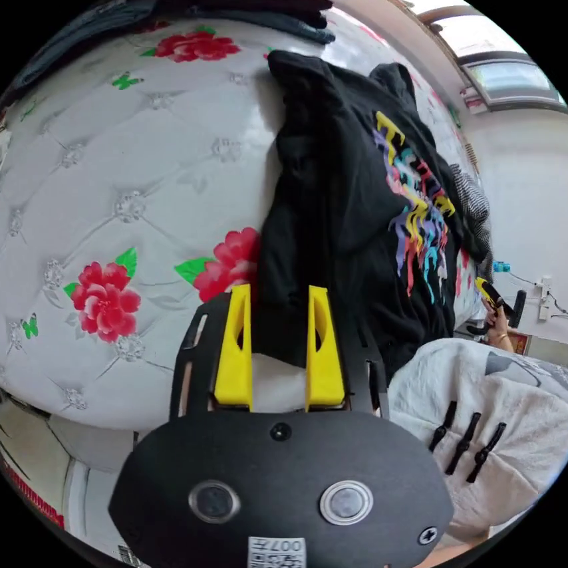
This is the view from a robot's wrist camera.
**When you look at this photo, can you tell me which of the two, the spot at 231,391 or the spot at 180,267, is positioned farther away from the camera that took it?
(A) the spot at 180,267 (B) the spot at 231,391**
A

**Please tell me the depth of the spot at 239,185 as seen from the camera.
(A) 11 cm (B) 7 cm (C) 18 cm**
C

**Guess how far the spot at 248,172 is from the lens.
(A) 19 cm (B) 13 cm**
A

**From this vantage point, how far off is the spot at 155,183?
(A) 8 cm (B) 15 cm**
B

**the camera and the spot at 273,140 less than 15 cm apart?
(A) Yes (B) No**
B

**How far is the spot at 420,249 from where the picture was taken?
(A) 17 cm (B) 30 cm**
B

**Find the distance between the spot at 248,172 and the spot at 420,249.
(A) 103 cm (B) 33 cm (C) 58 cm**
B

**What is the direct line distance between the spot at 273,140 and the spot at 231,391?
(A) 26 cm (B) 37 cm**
A

